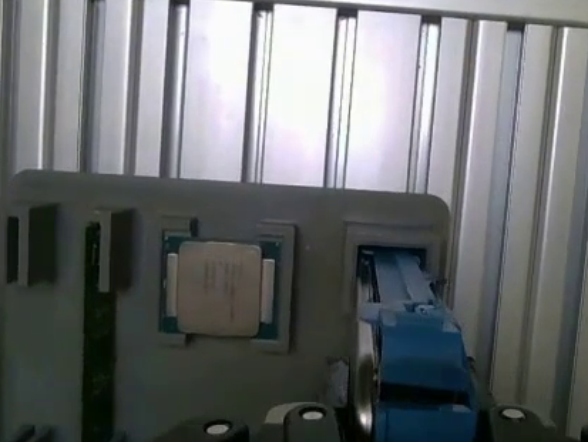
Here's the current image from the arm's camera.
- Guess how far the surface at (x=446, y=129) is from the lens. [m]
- Around 0.252 metres.
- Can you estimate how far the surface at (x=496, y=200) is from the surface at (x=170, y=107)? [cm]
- Around 15.7 centimetres.
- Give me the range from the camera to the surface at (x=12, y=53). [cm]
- Around 27.5 centimetres.
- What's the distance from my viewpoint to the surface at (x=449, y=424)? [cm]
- Around 11.7 centimetres.
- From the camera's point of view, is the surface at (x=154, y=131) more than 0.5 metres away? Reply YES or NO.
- NO.
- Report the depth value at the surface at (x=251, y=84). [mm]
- Around 260 millimetres.
